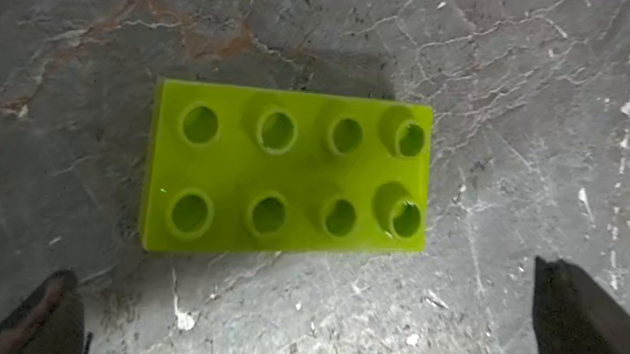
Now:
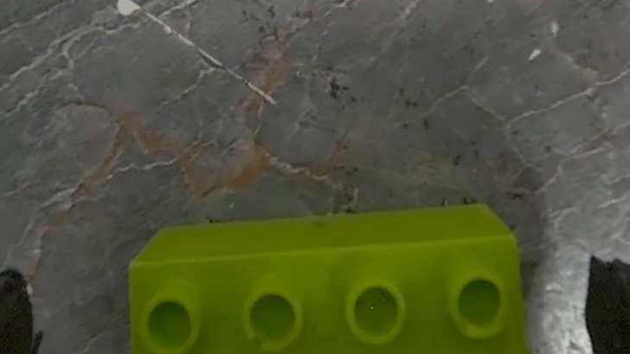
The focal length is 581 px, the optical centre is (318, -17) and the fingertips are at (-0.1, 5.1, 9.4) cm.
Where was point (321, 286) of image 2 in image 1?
[313, 114]
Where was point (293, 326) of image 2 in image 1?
[291, 137]
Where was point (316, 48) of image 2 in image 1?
out of view
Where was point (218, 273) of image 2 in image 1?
[237, 95]
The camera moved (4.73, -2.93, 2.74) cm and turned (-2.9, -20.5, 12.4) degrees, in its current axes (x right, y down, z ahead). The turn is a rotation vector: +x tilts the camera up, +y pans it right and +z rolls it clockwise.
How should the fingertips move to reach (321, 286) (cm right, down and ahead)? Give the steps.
In image 1: (313, 114)
Lens distortion: small
Without the rotation = (313, 114) rotated by (2.9, 20.5, -12.4) degrees = (555, 66)
Disparity in x = 555 − 321 = 234 px
Pixels from centre = 555 − 318 = 237 px
Depth = (focal length × move right − pixels from centre × move ahead) / disparity = (581 × 4.73 − 237 × 2.74) / 234 = (2748.13 − 649.38) / 234 = 2098.75 / 234 = 9.0 cm
Right of the camera ≈ 0.0 cm
Down from the camera ≈ 4.4 cm
Offset = (right, down, depth) − fingertips = (0.0, 4.4, 9.0) − (-0.1, 5.1, 9.4) = (0.1, -0.7, -0.4) cm
Between the fingers? yes
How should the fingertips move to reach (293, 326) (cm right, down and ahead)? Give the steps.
In image 1: (291, 137)
Lens distortion: small
Without the rotation = (291, 137) rotated by (2.9, 20.5, -12.4) degrees = (535, 93)
Disparity in x = 535 − 293 = 242 px
Pixels from centre = 535 − 318 = 217 px
Depth = (focal length × move right − pixels from centre × move ahead) / disparity = (581 × 4.73 − 217 × 2.74) / 242 = (2748.13 − 594.58) / 242 = 2153.55 / 242 = 8.9 cm
Right of the camera ≈ -0.4 cm
Down from the camera ≈ 4.9 cm
Offset = (right, down, depth) − fingertips = (-0.4, 4.9, 8.9) − (-0.1, 5.1, 9.4) = (-0.3, -0.2, -0.5) cm
Between the fingers? yes
